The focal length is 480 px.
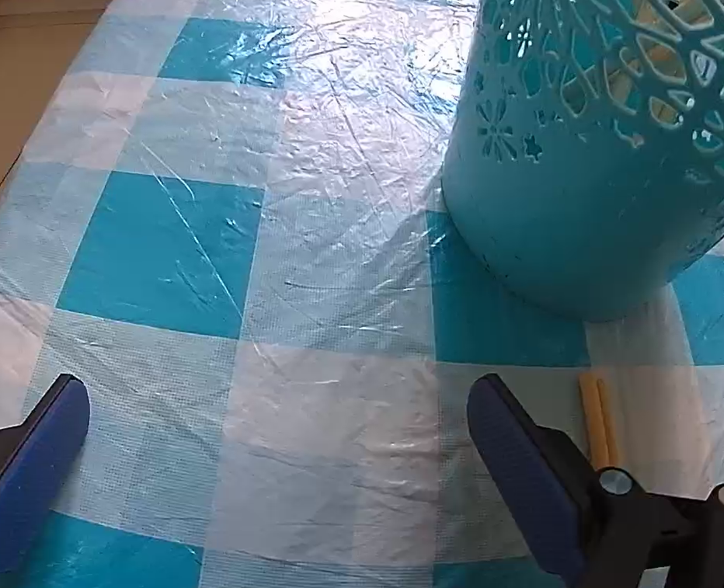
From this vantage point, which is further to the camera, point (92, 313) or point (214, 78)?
point (214, 78)

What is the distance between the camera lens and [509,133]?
0.12 m

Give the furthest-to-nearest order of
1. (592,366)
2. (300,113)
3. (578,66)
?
(300,113)
(592,366)
(578,66)

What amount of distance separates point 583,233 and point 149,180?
13.6 centimetres

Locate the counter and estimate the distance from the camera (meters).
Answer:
(202,207), 0.145 meters

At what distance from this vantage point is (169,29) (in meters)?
0.19

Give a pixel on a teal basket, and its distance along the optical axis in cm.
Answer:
[629,91], 8.2 cm

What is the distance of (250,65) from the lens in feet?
0.61

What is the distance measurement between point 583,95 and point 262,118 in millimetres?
120

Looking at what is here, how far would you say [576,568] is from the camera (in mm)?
66

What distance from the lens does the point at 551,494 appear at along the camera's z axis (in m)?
0.08

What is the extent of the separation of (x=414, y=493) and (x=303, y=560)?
32 mm

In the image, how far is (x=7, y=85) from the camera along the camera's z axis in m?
0.73

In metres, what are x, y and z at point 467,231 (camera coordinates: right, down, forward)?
(0.035, -0.020, 0.156)

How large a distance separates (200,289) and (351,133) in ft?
0.28

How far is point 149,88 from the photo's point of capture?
168 millimetres

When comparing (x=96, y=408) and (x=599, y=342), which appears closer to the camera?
(x=96, y=408)

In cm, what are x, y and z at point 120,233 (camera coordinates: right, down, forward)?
(-7.4, -1.8, 13.4)

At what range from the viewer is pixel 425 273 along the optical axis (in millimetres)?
149
